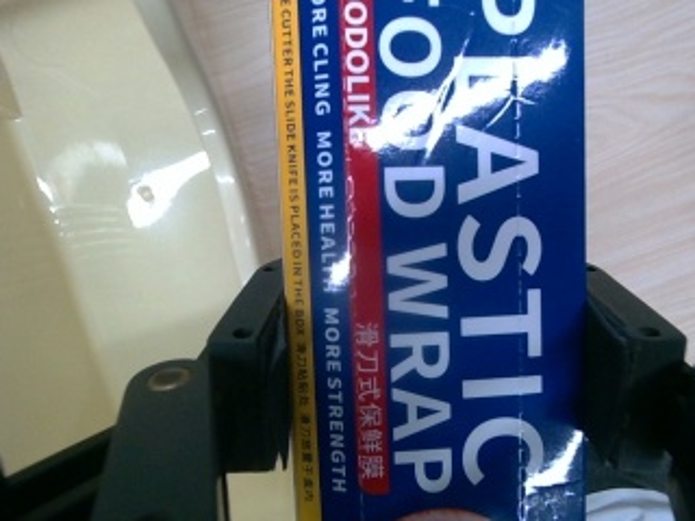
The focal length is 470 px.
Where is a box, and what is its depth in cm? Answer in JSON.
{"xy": [428, 90], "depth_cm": 7.8}
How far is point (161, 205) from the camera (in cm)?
32.6
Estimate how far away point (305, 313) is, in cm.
8.1
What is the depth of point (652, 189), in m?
0.372
